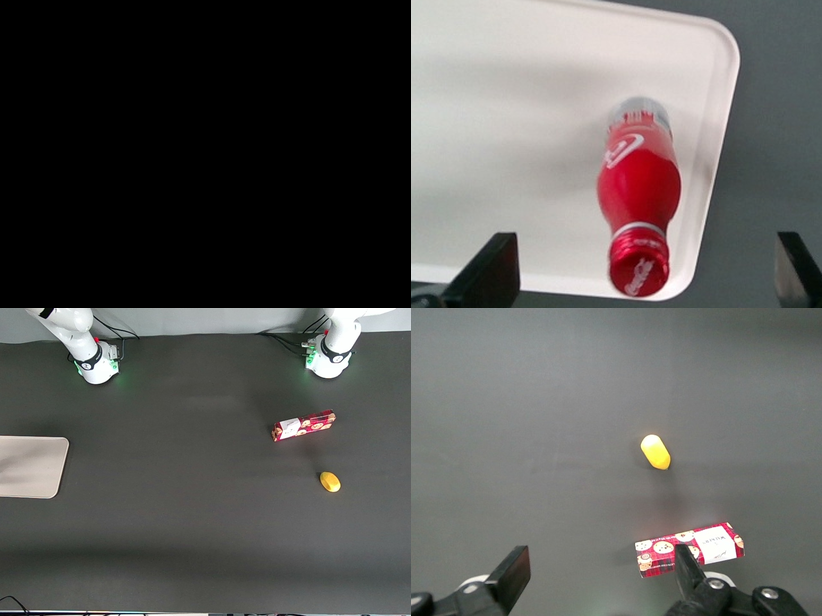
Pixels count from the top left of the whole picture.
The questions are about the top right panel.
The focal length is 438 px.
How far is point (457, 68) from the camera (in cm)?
34.0
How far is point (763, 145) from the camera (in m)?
0.38
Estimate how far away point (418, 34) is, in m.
0.33
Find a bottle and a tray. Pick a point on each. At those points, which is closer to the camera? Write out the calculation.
Bottle: at (636, 180), depth ~ 24.5 cm
Tray: at (439, 102), depth ~ 34.6 cm
Comparison: 24.5 < 34.6
Closer to the camera: bottle
